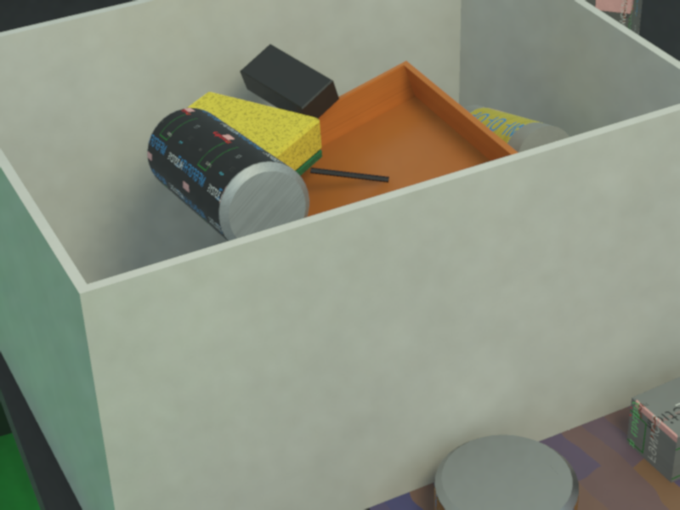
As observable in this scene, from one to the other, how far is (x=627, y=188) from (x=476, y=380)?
0.15 meters

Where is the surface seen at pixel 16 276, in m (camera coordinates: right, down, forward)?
(-0.193, 0.013, 0.876)

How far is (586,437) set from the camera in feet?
3.10

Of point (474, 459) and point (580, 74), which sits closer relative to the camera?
point (474, 459)

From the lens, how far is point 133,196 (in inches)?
41.74

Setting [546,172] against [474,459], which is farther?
[474,459]

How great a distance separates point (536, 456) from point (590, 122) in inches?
9.65

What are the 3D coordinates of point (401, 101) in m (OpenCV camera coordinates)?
(0.042, -0.106, 1.009)

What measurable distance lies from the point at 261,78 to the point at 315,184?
0.277 ft

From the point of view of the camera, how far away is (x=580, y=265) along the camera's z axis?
0.87 metres

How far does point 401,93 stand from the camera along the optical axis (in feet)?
3.30

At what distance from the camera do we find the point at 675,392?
918 millimetres

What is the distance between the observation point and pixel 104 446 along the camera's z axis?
2.543ft

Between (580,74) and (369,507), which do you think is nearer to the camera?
(369,507)

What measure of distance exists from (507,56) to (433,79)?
83 millimetres

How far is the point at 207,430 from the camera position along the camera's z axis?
80.2 centimetres

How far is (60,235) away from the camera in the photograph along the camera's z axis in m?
1.05

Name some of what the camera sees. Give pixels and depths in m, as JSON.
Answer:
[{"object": "can", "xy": [224, 174], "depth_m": 0.795}]
